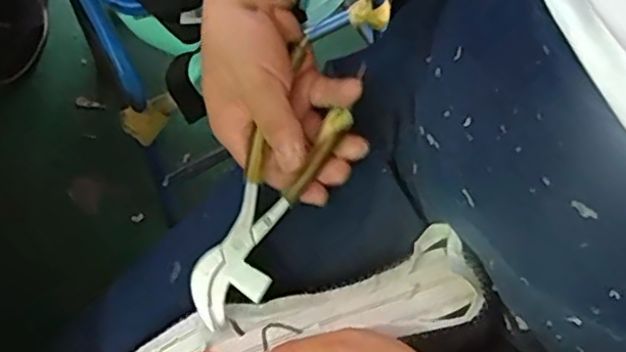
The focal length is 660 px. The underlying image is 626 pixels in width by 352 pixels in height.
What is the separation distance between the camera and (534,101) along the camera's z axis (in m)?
0.299

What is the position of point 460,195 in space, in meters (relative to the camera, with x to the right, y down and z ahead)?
(0.083, 0.011, 0.370)

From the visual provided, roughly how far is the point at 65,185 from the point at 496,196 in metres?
0.856

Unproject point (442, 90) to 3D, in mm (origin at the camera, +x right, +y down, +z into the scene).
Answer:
(72, -47, 364)

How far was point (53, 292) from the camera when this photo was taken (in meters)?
0.987

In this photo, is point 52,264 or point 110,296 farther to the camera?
point 52,264

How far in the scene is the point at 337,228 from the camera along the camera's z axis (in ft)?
1.431

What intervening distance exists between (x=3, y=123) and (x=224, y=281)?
0.828m

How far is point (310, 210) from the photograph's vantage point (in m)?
0.432

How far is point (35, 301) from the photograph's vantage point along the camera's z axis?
98.3 cm

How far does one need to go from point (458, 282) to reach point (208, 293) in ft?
0.519

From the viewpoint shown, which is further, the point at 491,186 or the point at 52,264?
the point at 52,264

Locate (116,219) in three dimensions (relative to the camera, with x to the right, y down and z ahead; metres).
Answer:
(-0.306, 0.068, 1.021)

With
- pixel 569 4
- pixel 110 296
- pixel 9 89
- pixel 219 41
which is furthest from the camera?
pixel 9 89

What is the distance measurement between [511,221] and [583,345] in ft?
0.271

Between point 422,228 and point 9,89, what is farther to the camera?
point 9,89

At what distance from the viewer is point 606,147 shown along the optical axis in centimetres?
27.7

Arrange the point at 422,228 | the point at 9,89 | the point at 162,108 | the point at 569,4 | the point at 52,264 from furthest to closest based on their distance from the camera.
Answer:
the point at 9,89 > the point at 52,264 > the point at 162,108 > the point at 422,228 > the point at 569,4

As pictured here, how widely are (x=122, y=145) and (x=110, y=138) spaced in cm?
2.4

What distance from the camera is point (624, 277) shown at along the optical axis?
299mm

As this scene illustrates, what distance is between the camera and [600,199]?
0.939 feet

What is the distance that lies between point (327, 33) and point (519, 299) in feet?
1.875

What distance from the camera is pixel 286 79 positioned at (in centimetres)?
41.1
